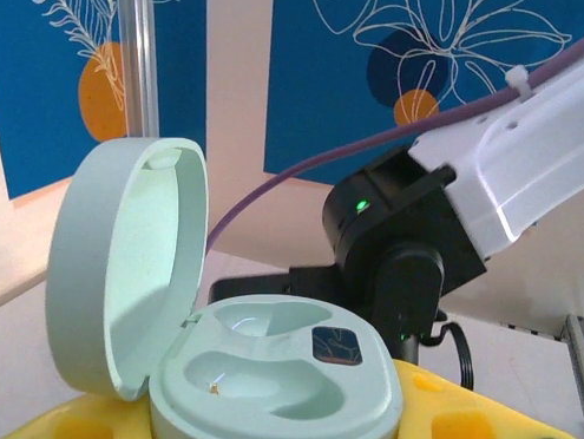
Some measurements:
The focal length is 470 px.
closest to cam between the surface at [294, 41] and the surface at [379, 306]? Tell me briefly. The surface at [379, 306] is closer.
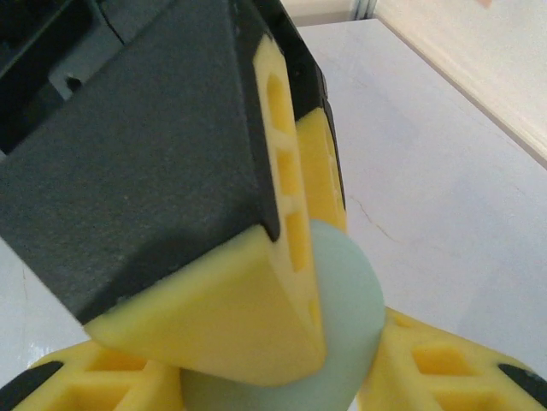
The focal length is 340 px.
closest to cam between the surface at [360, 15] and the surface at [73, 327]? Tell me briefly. The surface at [73, 327] is closer.
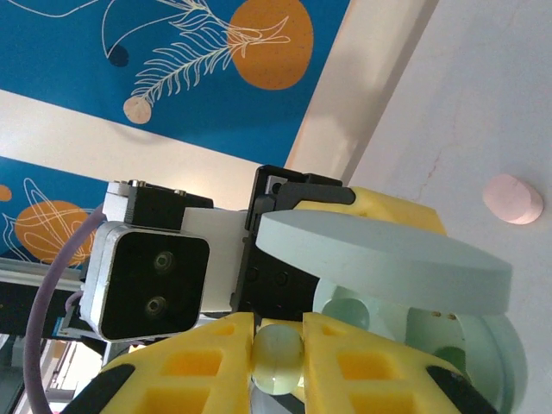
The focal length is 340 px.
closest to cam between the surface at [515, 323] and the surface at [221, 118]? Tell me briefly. The surface at [515, 323] is closer.
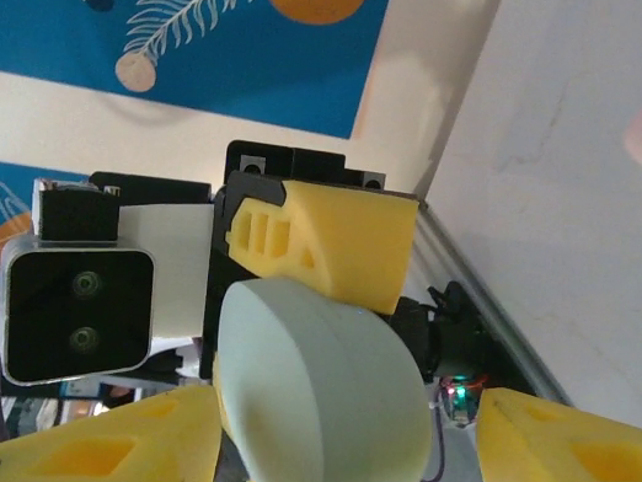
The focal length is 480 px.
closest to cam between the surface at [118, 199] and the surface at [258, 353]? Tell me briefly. The surface at [258, 353] is closer.
